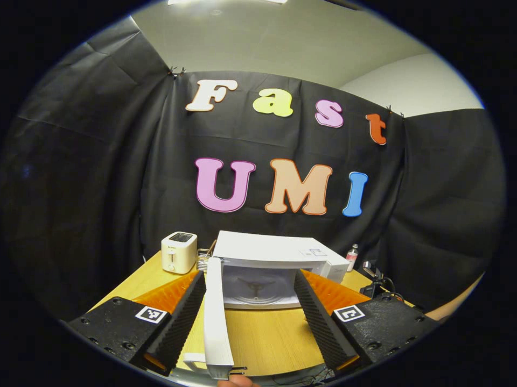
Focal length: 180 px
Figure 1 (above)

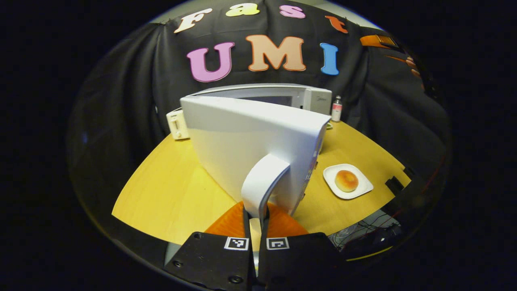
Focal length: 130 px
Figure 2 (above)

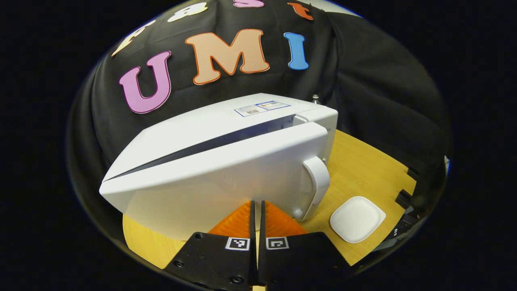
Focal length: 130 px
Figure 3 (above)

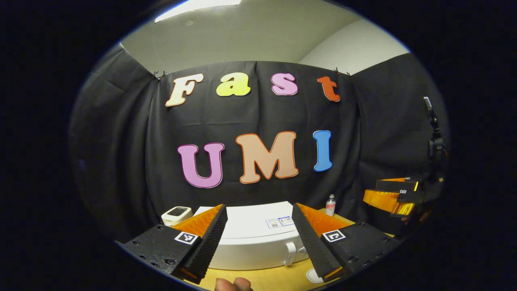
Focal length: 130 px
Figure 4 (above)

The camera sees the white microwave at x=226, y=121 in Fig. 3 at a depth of seven inches.
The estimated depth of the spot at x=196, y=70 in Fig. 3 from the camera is sixteen inches.
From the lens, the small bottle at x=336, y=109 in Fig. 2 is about twenty-six inches away.
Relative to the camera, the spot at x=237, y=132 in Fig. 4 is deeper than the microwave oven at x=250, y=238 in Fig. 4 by nineteen inches.
